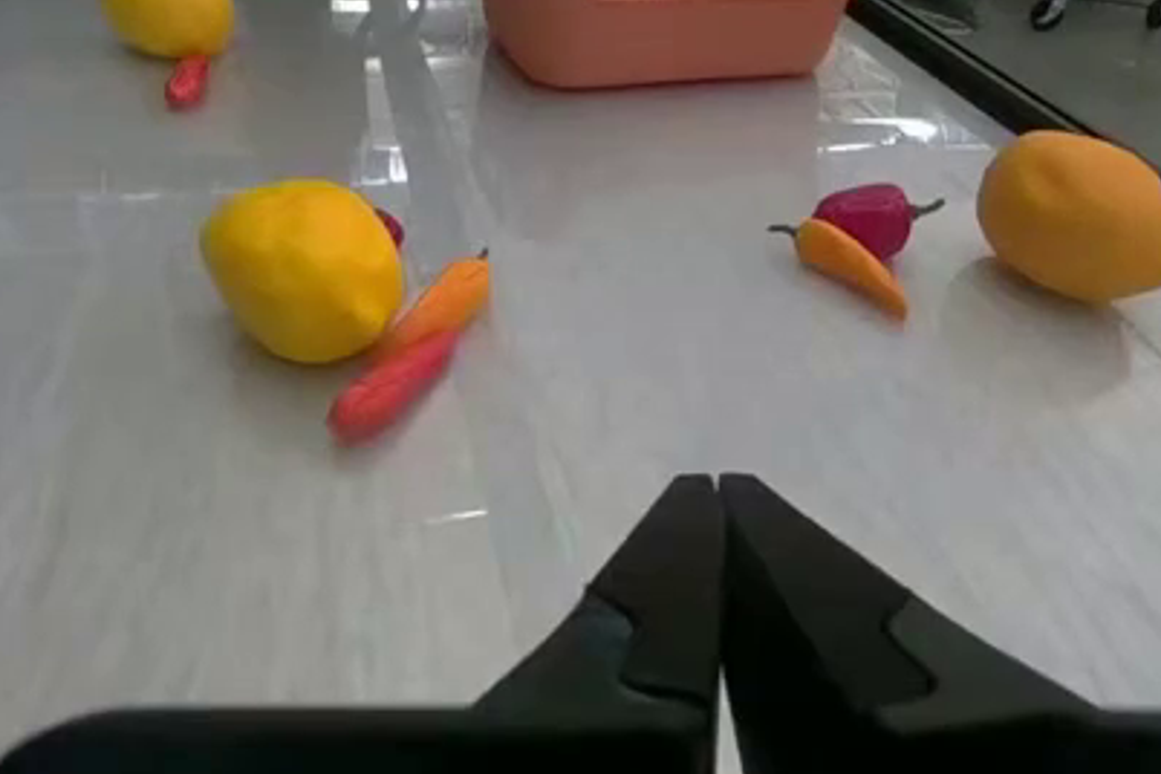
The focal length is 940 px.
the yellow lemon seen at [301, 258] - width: 2.0 inches
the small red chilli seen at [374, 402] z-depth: 10.5 inches
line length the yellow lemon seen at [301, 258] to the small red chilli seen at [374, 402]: 1.8 inches
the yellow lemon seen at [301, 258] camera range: 10.6 inches
